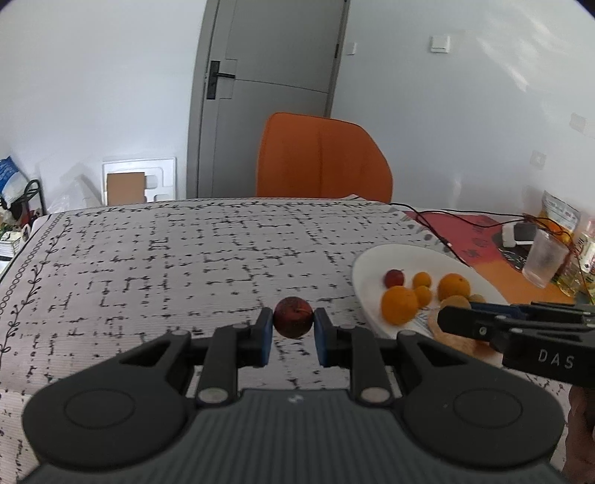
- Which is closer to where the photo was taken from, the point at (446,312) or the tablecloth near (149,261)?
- the point at (446,312)
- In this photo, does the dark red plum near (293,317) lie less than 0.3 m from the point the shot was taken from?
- yep
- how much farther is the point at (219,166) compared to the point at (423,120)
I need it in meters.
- 0.587 m
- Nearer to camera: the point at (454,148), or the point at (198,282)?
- the point at (198,282)
